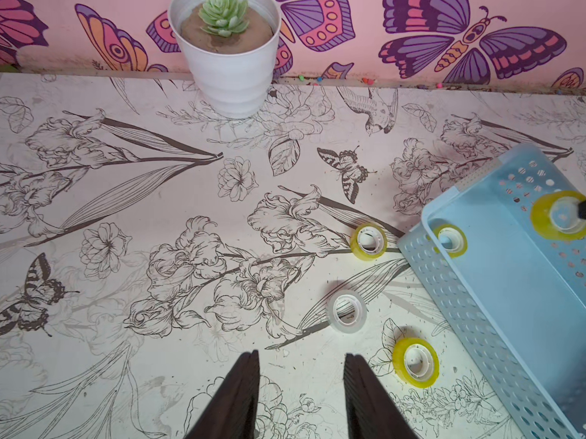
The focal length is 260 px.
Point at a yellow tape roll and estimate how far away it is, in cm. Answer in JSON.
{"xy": [415, 359], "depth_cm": 30.9}
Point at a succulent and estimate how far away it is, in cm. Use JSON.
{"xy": [228, 22], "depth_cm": 29.5}
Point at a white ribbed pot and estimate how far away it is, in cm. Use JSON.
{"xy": [233, 78], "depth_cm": 30.4}
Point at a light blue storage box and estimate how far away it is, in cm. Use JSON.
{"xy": [561, 315], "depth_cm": 34.4}
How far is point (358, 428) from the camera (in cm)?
7.7
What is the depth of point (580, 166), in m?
0.443
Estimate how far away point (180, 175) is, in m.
0.351
